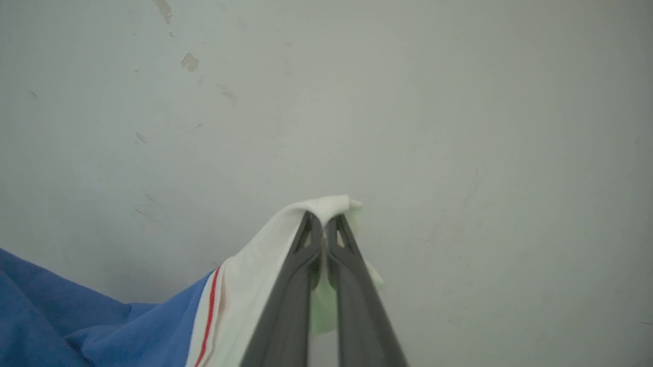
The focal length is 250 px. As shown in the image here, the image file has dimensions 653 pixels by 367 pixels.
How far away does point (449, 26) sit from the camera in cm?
24.6

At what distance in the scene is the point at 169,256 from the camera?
1.020ft

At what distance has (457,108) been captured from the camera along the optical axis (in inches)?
10.54

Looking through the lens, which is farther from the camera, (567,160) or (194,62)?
(567,160)

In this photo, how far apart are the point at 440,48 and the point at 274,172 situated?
0.21m

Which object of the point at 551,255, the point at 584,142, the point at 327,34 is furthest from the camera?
the point at 551,255

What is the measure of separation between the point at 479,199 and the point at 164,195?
1.191 feet

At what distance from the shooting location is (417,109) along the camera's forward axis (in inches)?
10.55

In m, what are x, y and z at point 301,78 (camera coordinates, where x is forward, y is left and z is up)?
(0.258, 0.023, 0.107)

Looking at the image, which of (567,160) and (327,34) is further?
(567,160)

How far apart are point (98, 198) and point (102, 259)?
0.09 metres

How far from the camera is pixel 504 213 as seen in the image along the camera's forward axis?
0.984 feet

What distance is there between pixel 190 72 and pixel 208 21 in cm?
5.3

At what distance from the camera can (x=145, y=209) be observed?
11.47 inches

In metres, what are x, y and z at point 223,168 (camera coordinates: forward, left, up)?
(0.279, 0.110, 0.015)

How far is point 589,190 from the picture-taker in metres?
0.29

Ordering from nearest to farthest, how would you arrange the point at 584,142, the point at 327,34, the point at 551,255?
the point at 327,34 < the point at 584,142 < the point at 551,255

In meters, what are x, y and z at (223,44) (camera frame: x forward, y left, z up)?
(0.250, 0.099, 0.138)

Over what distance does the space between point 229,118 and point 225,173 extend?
0.06m

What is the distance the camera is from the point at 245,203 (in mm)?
290

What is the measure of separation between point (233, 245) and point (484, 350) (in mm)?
405

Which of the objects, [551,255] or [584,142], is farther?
[551,255]

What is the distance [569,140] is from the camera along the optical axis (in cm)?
27.8
